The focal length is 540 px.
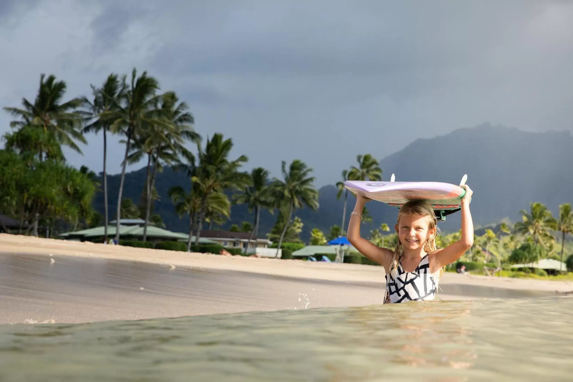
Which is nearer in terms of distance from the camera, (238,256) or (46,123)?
(238,256)

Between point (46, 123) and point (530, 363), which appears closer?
point (530, 363)

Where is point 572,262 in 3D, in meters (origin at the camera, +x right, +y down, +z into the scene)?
(40.60, 10.23, 76.50)

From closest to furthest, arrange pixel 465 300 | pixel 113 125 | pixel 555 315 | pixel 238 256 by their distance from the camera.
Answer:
pixel 555 315 → pixel 465 300 → pixel 238 256 → pixel 113 125

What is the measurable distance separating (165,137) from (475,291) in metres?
29.4

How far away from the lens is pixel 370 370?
123 centimetres

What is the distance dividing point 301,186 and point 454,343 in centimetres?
6028

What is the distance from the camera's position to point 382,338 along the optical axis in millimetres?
1680

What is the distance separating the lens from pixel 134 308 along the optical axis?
4312mm

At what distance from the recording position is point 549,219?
7956 cm

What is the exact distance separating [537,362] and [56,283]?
16.8 ft

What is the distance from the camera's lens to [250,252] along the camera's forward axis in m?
66.4

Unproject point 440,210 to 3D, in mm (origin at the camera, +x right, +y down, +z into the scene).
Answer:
(1084, 134, 3791)

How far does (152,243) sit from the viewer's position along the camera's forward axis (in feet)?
136

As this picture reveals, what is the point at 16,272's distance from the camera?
612cm

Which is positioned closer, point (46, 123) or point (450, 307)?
point (450, 307)

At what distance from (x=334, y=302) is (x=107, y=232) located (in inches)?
1594

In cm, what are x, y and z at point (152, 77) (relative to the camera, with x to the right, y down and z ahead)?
(-1005, -847, 4025)

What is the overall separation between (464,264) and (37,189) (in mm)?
37515

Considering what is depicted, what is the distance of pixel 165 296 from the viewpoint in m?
5.46

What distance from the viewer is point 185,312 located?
431 cm

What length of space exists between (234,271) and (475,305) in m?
12.4

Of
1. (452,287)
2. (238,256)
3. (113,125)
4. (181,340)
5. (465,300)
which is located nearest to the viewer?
(181,340)
